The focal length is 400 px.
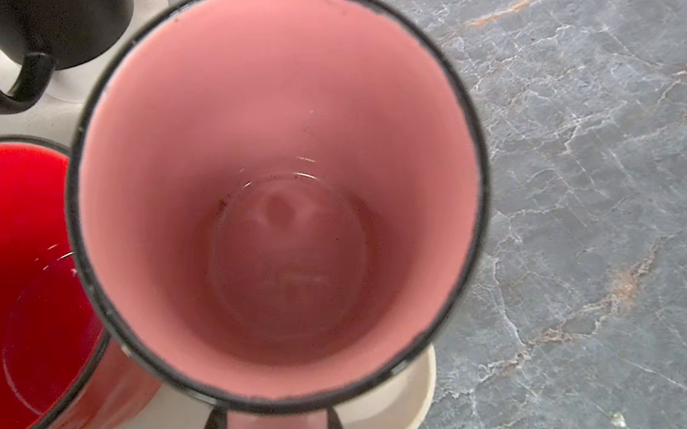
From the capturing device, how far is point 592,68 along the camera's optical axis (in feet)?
0.854

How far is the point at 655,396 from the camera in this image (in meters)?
0.199

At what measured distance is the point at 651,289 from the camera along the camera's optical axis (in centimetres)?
21.7

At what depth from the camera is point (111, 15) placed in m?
0.180

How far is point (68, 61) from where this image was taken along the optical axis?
17.8 centimetres

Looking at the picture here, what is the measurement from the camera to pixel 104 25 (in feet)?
0.589

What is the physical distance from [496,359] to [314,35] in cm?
16.0

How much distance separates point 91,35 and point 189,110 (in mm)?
139

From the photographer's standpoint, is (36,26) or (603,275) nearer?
(36,26)

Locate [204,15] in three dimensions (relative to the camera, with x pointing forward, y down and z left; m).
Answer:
(0.072, -0.036, 0.027)

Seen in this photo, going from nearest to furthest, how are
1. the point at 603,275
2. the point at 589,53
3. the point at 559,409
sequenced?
the point at 559,409 < the point at 603,275 < the point at 589,53

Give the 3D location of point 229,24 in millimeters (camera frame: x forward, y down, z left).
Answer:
(77, -36, 23)

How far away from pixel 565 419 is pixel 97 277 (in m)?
0.196

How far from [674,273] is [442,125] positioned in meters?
0.200

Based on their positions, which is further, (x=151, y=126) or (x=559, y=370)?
(x=559, y=370)

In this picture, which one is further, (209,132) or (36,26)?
(36,26)

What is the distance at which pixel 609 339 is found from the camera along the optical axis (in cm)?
20.5

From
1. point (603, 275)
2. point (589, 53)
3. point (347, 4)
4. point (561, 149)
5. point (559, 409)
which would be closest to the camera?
point (347, 4)

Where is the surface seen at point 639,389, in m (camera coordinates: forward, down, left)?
(0.199, 0.069, -0.122)

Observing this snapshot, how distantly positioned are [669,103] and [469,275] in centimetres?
25.9

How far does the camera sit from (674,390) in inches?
7.94

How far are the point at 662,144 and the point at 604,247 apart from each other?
72mm

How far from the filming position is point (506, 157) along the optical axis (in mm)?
230
